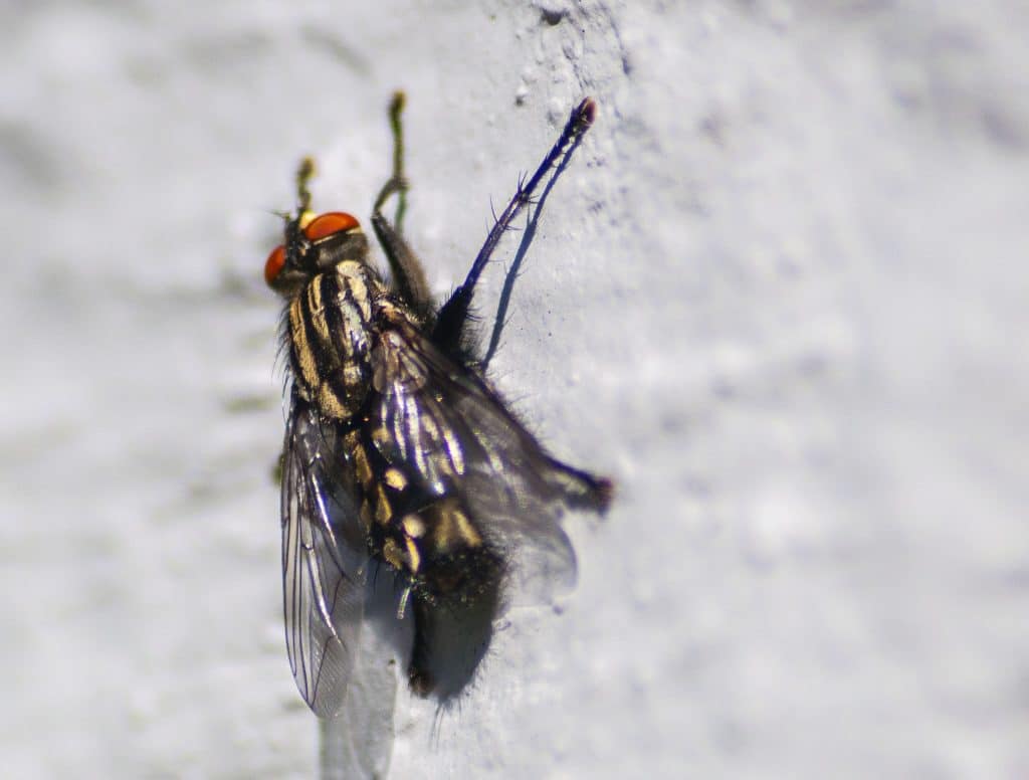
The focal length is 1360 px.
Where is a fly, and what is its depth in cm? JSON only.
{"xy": [403, 452], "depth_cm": 3.4}
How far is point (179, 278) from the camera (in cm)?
3.9
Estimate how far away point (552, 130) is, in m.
0.032
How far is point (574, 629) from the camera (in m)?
0.030
